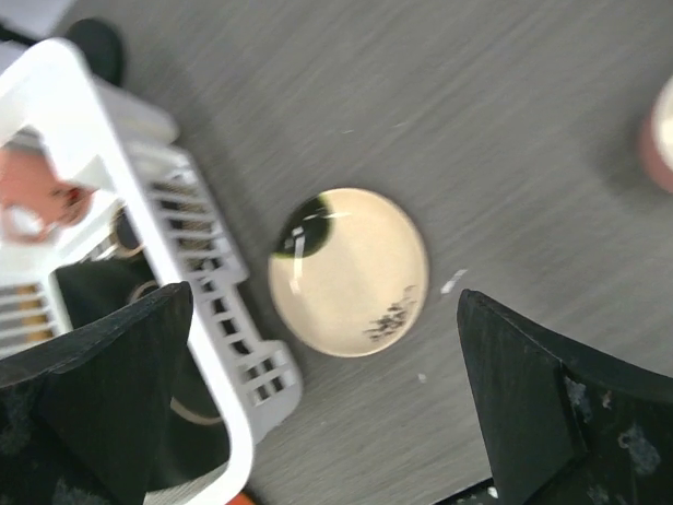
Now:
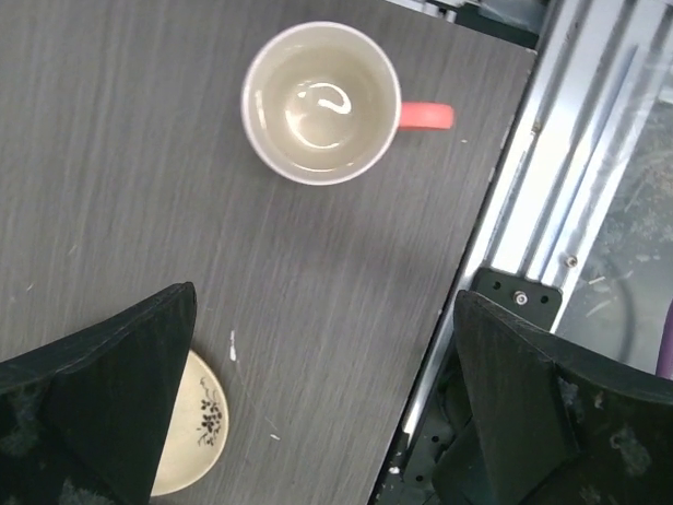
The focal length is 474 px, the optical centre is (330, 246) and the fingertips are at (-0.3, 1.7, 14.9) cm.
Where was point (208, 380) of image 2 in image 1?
[414, 290]
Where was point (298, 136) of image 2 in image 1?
[668, 149]
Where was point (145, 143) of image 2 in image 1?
[518, 82]
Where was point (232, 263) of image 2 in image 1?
[509, 217]
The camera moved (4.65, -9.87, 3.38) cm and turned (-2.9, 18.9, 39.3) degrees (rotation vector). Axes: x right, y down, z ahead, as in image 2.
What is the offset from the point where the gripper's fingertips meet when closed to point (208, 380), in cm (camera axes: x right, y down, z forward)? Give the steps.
In image 1: (414, 290)
Lens distortion: small
With the camera's turn undone = (414, 290) rotated by (2.9, -18.9, -39.3) degrees = (269, 256)
Disparity in y = 256 - 380 = -124 px
Pixels from centre = 256 - 246 = 10 px
Depth = (focal length × move down - pixels from centre × move ahead) / disparity = (474 × (-9.87) - 10 × 3.38) / (-124) = (-4678.38 - 33.8) / (-124) = -4712.18 / (-124) = 38.0 cm
Right of the camera ≈ -9.9 cm
Down from the camera ≈ 10.9 cm
Offset = (right, down, depth) - fingertips = (-9.9, 10.9, 38.0) - (-0.3, 1.7, 14.9) = (-9.6, 9.2, 23.1) cm
Between the fingers? no
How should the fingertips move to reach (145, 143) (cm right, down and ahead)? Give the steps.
In image 1: (518, 82)
Lens distortion: small
With the camera's turn undone = (518, 82) rotated by (2.9, -18.9, -39.3) degrees = (217, 31)
Disparity in y = 31 - 143 = -112 px
Pixels from centre = 31 - 246 = -215 px
Depth = (focal length × move down - pixels from centre × move ahead) / disparity = (474 × (-9.87) - (-215) × 3.38) / (-112) = (-4678.38 - (-726.7)) / (-112) = -3951.68 / (-112) = 35.3 cm
Right of the camera = (x - centre x) × depth / focal length = (145 - 330) × 35.3 / 474 = -13.8 cm
Down from the camera = (y - centre y) × depth / focal length = (143 - 246) × 35.3 / 474 = -7.7 cm
Offset = (right, down, depth) - fingertips = (-13.8, -7.7, 35.3) - (-0.3, 1.7, 14.9) = (-13.5, -9.4, 20.4) cm
Between the fingers? no
